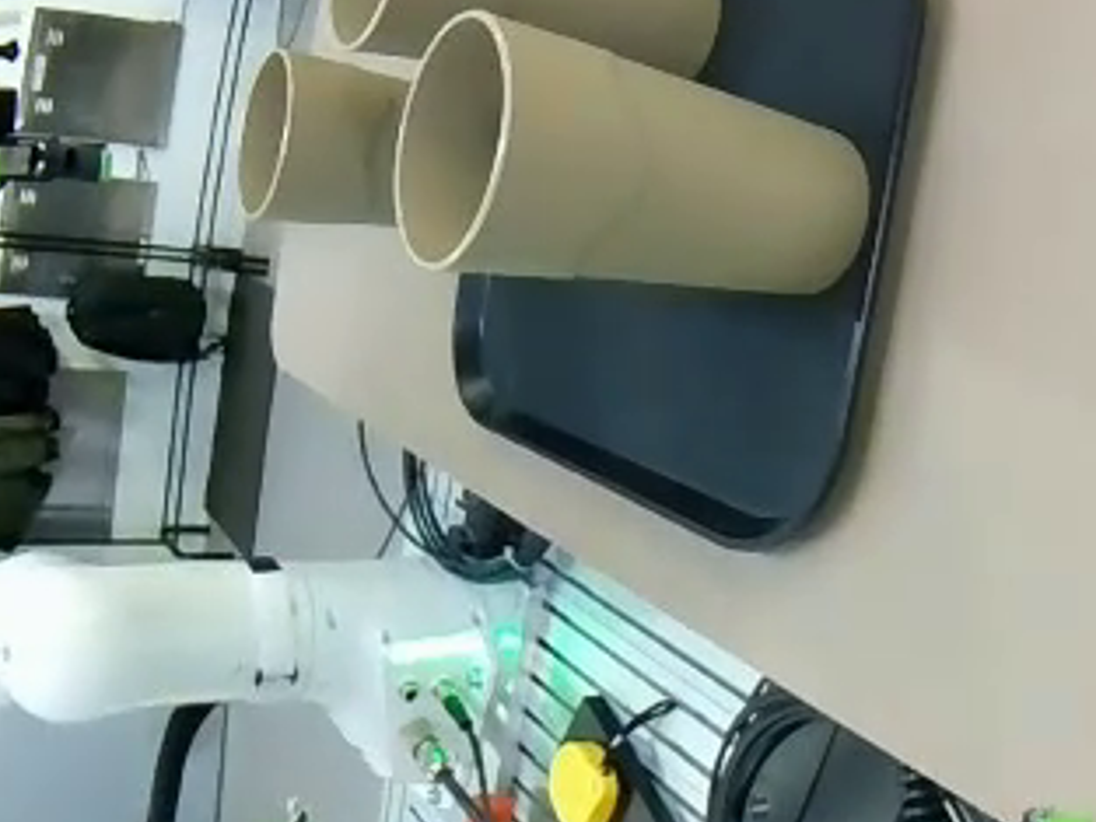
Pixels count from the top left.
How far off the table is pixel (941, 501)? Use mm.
0
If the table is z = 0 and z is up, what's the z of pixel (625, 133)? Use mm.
118
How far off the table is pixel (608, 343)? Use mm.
0
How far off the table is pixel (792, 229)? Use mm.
38
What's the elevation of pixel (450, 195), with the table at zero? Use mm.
142
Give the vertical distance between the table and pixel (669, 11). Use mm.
32
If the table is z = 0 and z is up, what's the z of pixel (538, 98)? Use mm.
151
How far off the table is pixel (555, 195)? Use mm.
139
